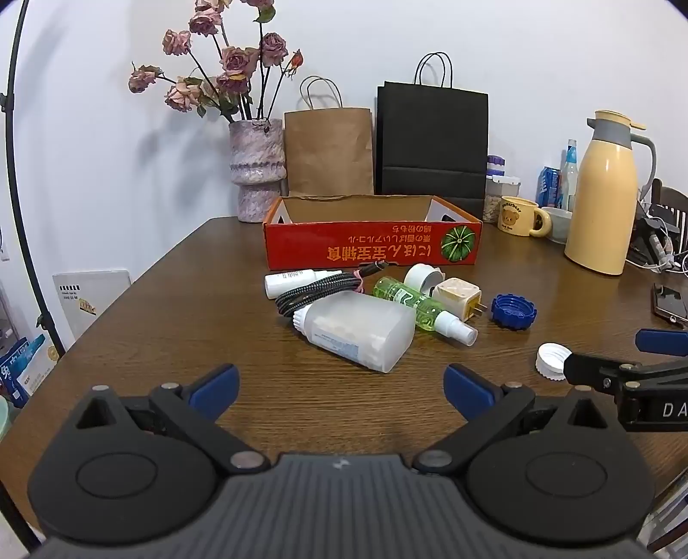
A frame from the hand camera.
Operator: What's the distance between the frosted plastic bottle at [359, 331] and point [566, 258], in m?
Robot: 0.53
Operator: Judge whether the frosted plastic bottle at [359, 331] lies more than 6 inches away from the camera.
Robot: yes
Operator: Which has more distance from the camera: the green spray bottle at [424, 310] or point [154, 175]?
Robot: point [154, 175]
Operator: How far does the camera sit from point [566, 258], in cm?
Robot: 54
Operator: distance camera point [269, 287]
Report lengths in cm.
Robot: 37
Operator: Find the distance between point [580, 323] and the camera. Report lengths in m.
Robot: 0.33
